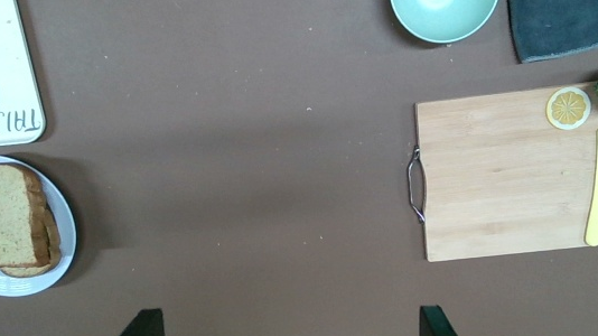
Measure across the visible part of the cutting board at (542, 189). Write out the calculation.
True size ~ 23.7 cm
Opposite edges: (533, 89), (548, 249)
Size in the image = sqrt((548 - 533)**2 + (249 - 89)**2) = 161 px
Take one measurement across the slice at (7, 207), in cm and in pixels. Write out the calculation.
True size ~ 13.7 cm
Opposite edges: (6, 163), (10, 265)
Size in the image = sqrt((10 - 6)**2 + (265 - 163)**2) = 102 px
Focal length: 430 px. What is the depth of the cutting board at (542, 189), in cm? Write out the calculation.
Distance from the camera = focal length * true size / size in the image = 430 * 23.7 / 161 = 63.3 cm
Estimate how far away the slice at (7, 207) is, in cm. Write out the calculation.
Distance from the camera = focal length * true size / size in the image = 430 * 13.7 / 102 = 57.8 cm
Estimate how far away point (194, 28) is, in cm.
58.3
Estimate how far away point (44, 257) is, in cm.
58.7
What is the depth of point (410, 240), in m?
0.645
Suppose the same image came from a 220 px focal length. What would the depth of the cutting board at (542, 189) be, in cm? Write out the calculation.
Distance from the camera = focal length * true size / size in the image = 220 * 23.7 / 161 = 32.4 cm
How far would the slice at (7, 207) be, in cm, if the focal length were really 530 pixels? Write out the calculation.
Distance from the camera = focal length * true size / size in the image = 530 * 13.7 / 102 = 71.2 cm
